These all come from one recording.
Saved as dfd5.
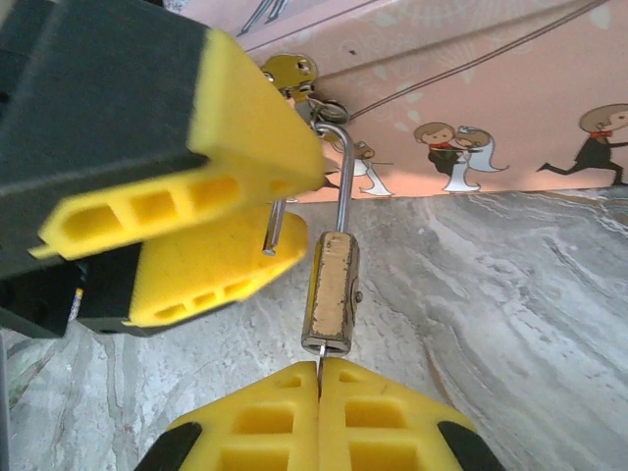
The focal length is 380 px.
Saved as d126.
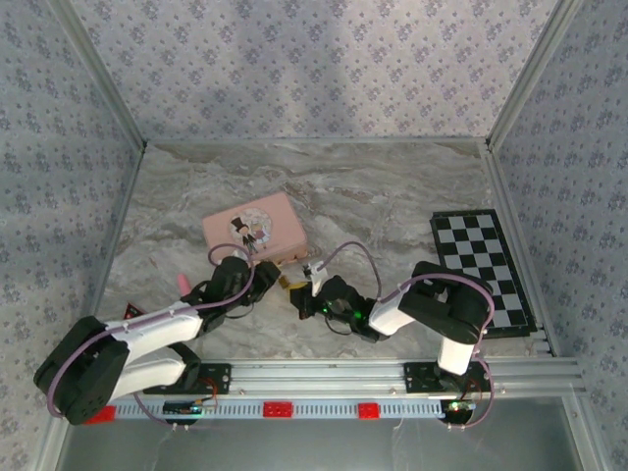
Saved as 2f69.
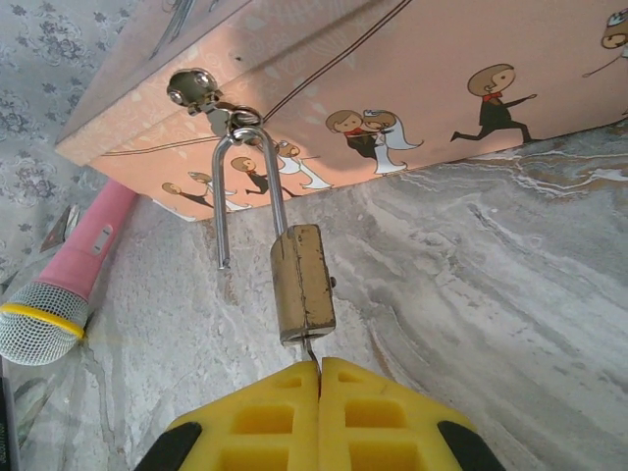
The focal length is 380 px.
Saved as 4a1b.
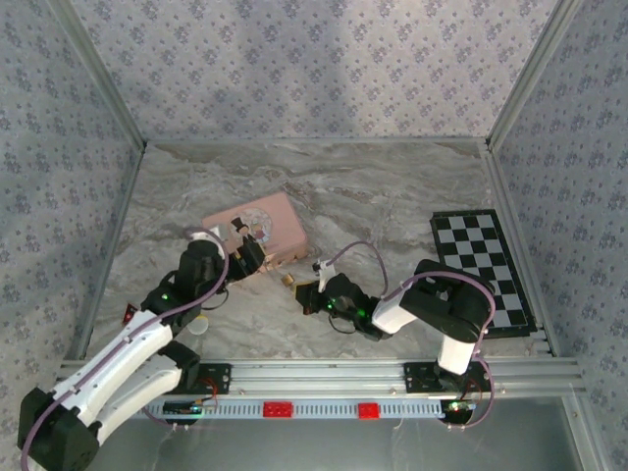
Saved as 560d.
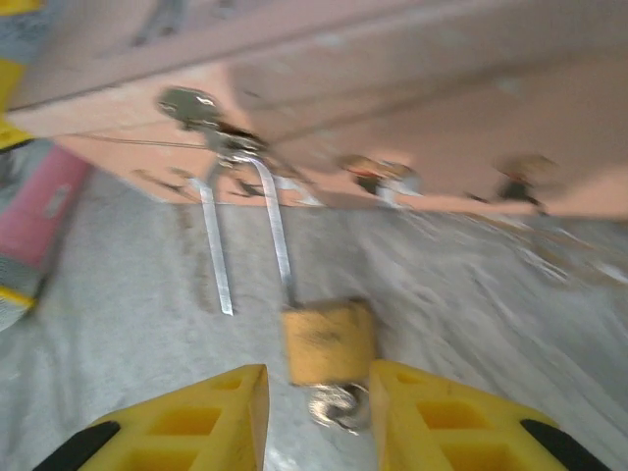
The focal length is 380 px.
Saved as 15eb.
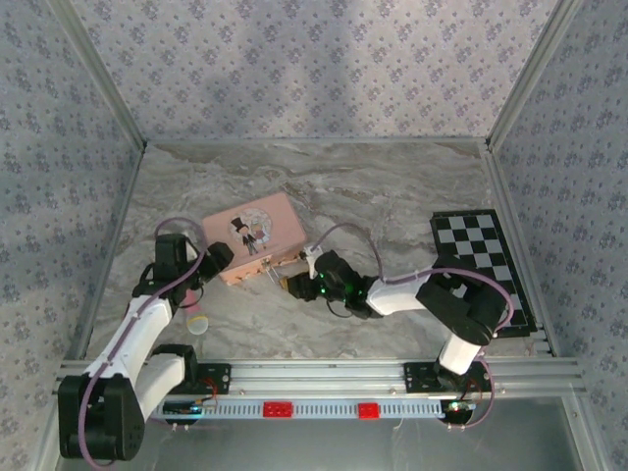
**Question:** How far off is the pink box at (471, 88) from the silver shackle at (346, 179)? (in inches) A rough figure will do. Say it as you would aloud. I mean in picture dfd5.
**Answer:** Two inches.

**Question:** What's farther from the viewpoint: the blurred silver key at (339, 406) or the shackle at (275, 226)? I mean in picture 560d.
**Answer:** The shackle.

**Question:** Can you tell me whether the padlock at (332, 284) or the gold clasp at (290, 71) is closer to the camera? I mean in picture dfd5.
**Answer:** The padlock.

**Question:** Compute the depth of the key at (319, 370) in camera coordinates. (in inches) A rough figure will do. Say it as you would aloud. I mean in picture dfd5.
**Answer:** Three inches.

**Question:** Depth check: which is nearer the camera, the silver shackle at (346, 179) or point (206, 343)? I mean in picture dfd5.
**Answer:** The silver shackle at (346, 179).

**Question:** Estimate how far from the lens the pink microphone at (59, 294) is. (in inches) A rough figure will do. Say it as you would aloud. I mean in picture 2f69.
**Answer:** Ten inches.

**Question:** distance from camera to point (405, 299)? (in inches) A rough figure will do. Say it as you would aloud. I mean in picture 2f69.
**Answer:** Five inches.

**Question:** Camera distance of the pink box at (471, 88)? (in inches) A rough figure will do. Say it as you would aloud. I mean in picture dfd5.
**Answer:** Four inches.

